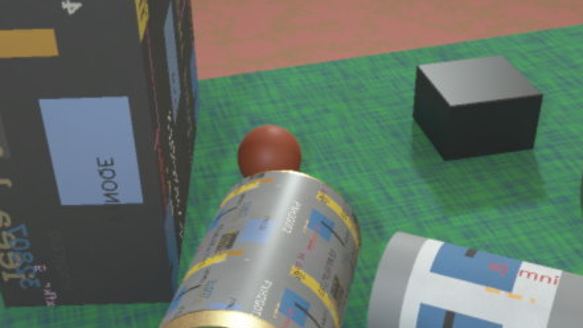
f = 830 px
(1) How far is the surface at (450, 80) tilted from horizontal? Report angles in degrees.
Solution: 0°
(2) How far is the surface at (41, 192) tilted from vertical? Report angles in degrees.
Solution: 0°
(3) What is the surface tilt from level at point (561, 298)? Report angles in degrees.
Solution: 17°
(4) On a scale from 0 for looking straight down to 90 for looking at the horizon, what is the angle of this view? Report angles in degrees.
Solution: 58°
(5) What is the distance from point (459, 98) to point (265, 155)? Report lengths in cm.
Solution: 13.1 centimeters
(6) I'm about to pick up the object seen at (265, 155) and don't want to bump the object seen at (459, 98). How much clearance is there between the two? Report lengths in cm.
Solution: 9.4 centimeters
